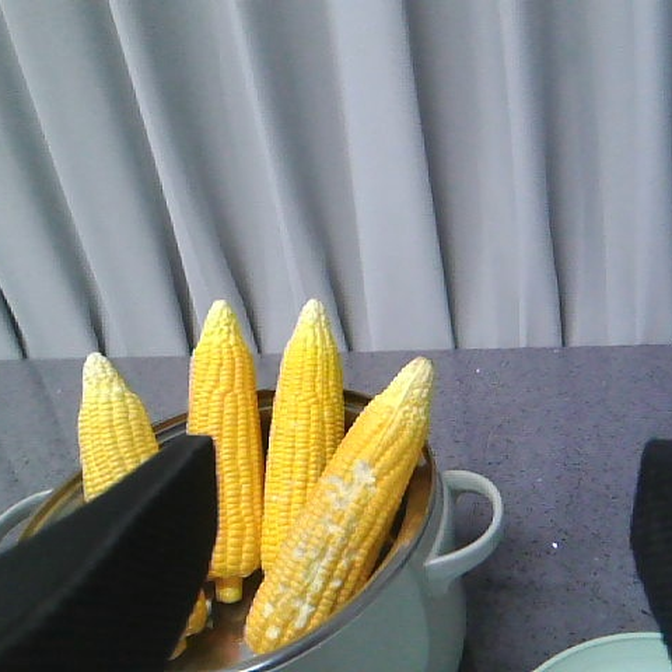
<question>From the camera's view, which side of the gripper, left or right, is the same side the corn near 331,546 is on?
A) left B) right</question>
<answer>A</answer>
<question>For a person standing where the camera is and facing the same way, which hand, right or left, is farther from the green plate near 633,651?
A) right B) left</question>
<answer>B</answer>
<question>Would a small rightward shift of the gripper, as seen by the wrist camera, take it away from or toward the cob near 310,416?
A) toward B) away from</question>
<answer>B</answer>
